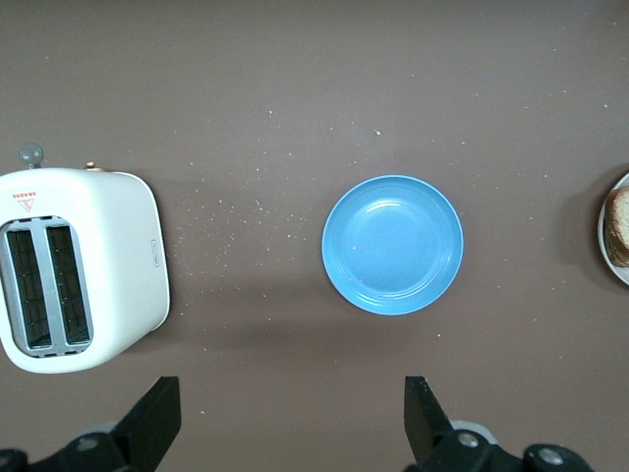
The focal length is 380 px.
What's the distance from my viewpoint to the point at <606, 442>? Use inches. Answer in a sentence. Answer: The range from the camera to the point at <606, 442> is 23.1 inches.
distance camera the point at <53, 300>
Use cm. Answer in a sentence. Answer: Along the camera's viewing axis, the point at <53, 300> is 40.3 centimeters out.
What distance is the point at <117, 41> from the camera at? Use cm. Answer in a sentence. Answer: The point at <117, 41> lies at roughly 52.5 centimeters from the camera.
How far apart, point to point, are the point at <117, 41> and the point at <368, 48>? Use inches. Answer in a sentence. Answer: As the crow flies, the point at <117, 41> to the point at <368, 48> is 13.7 inches.
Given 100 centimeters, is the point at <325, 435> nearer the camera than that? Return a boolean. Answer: True
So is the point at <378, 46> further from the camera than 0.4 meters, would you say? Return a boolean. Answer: True
